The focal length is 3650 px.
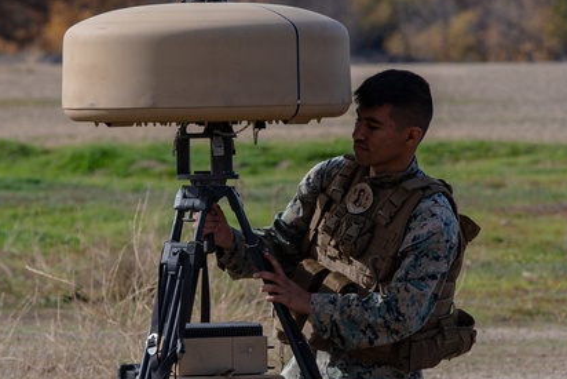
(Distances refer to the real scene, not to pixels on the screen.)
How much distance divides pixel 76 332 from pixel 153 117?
7.02 metres

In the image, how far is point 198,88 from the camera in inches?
428

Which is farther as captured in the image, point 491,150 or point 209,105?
point 491,150

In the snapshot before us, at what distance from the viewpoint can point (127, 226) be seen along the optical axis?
2958 cm

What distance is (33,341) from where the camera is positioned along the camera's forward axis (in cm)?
1990

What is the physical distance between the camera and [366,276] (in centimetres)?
1188

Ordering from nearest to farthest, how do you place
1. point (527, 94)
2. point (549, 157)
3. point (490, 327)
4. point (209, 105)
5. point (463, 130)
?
point (209, 105) < point (490, 327) < point (549, 157) < point (463, 130) < point (527, 94)

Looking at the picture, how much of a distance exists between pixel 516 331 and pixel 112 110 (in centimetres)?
1324

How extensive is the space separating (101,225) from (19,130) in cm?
2152

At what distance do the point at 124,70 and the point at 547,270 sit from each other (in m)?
18.5

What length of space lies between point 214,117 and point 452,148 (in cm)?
3622

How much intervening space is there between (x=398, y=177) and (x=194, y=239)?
83cm

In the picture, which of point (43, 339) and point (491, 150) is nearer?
point (43, 339)

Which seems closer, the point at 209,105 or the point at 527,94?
the point at 209,105

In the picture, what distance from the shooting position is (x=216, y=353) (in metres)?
11.7

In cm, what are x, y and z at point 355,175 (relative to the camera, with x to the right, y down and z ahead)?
(24, -5, 1212)

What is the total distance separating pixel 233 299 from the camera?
18482 mm

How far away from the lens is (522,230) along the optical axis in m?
33.7

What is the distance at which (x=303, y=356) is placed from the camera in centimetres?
1164

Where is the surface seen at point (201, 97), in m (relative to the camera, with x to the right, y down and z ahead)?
(-0.24, -0.27, 10.87)

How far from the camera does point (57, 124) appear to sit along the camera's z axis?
55.7 m

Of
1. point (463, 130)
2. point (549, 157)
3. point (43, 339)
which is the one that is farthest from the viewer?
point (463, 130)

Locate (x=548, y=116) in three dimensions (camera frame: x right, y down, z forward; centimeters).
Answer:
(419, -115, 5778)
